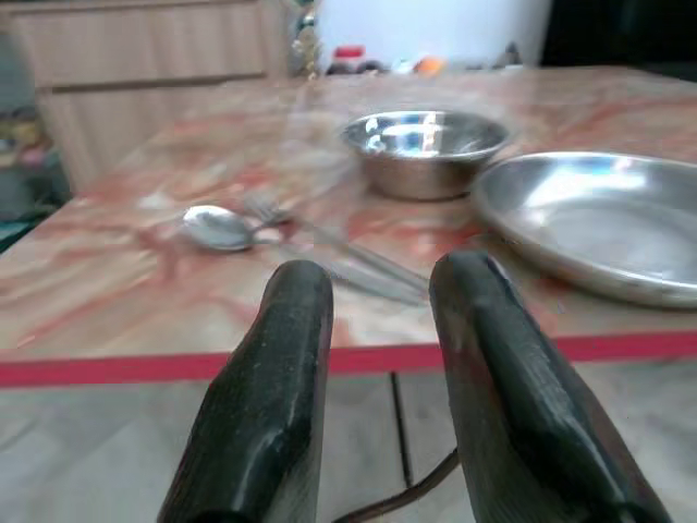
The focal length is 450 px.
How far away does the spoon near [218, 227] sit from the point where this was shot?
29.8cm.

Relative to the camera, is the spot at pixel [451, 302] farther off than the spot at pixel [231, 275]?
No.

Does the camera see the spot at pixel [404, 294] at a greater distance than the spot at pixel [44, 61]?
No.

How far away from the viewer does the spot at pixel [10, 337] sit?
22.4cm.

